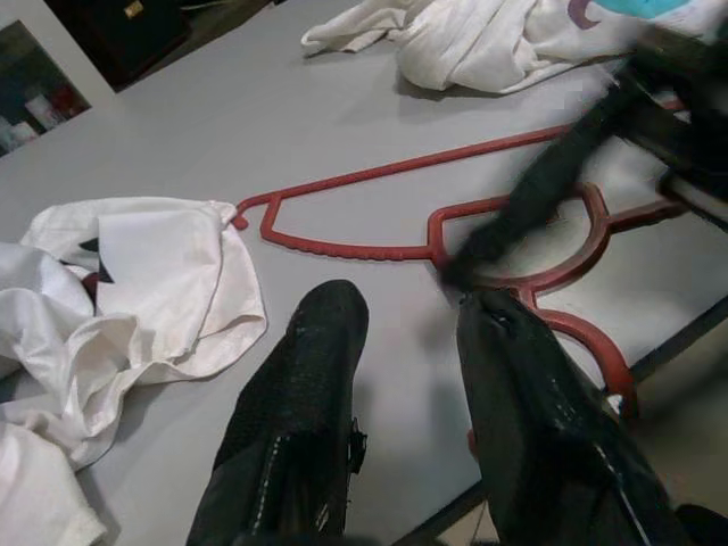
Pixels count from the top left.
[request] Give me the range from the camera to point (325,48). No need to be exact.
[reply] It's about 48 cm away.
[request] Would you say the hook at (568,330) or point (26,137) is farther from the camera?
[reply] It would be point (26,137).
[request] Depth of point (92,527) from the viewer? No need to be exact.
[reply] I'd say 18 cm.
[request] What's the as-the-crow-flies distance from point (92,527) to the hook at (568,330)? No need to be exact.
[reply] ~20 cm
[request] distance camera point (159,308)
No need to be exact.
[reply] 26 cm, roughly.
